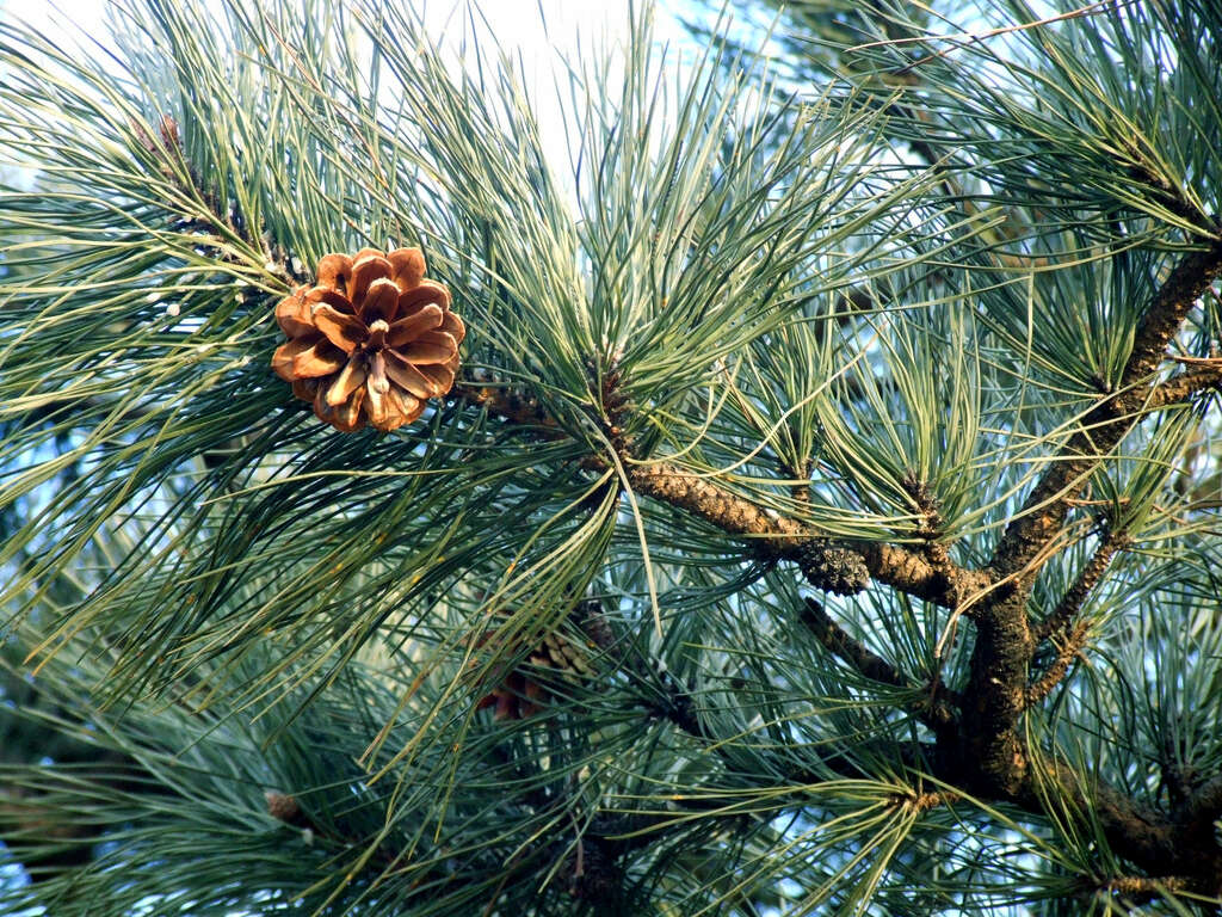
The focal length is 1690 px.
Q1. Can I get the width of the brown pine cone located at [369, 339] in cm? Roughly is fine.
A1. I'd put it at 6 centimeters.

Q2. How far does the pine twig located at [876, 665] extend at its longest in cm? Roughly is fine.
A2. Best guess, 8 centimeters.

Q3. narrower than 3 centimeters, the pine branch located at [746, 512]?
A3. yes

